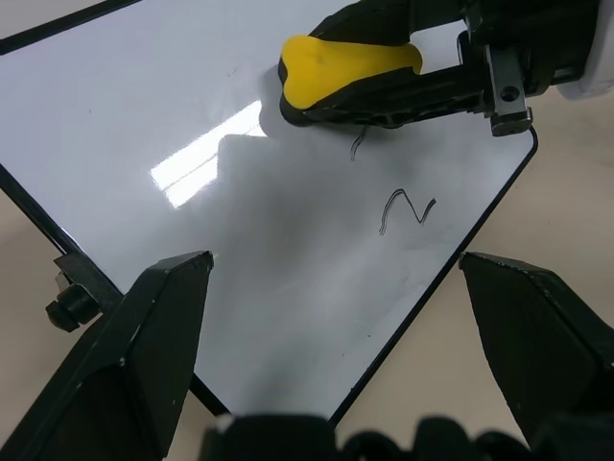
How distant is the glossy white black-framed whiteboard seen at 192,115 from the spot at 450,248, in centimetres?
roughly 15.0 centimetres
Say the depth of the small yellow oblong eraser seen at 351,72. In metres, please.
roughly 0.164 metres
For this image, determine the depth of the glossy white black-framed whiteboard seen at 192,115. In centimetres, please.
roughly 16.0 centimetres
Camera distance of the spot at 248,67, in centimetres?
roughly 17.7 centimetres
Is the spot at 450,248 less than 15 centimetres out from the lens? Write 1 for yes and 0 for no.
0
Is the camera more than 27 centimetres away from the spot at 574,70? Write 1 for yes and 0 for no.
0
